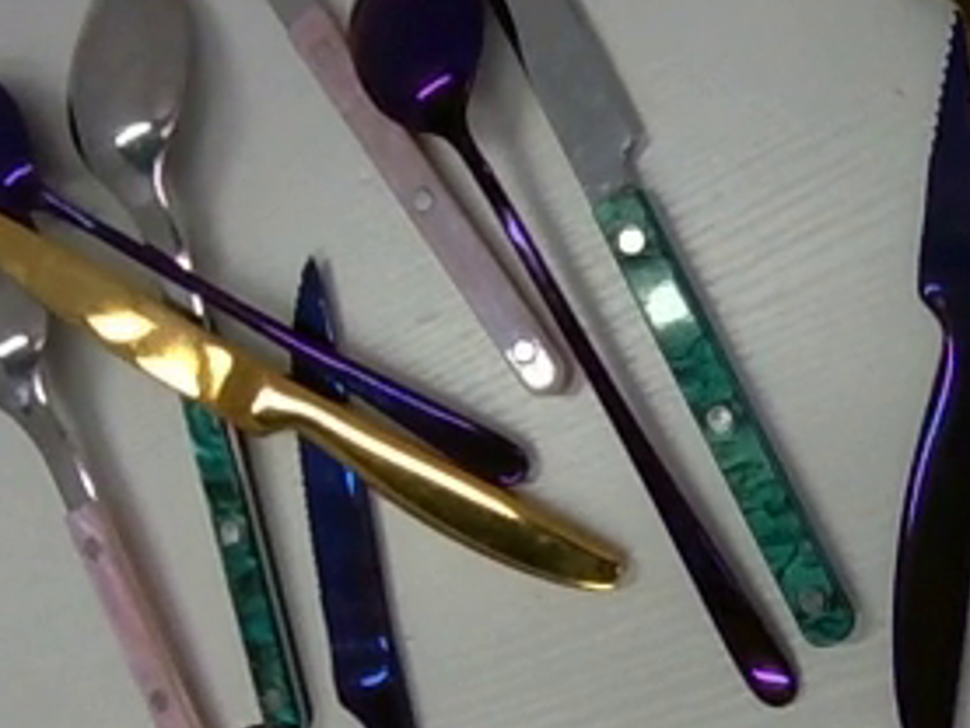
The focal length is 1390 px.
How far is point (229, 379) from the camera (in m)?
0.353
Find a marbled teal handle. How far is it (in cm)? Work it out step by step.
Location: (691, 344)
Edge pixels: (614, 192), (838, 640)
Size in the image = sqrt((838 - 614)^2 + (640 - 192)^2) = 501 px
Physical size: about 11.4 cm
Distance = focal length * physical size / size in the image = 1390 * 11.4 / 501 = 31.6 cm
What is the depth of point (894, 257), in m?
0.302
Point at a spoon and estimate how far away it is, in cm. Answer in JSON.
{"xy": [418, 12], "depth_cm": 32.2}
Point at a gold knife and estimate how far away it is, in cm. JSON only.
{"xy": [495, 519], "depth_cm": 33.7}
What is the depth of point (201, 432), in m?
0.362
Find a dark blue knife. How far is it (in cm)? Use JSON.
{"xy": [940, 533], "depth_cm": 30.2}
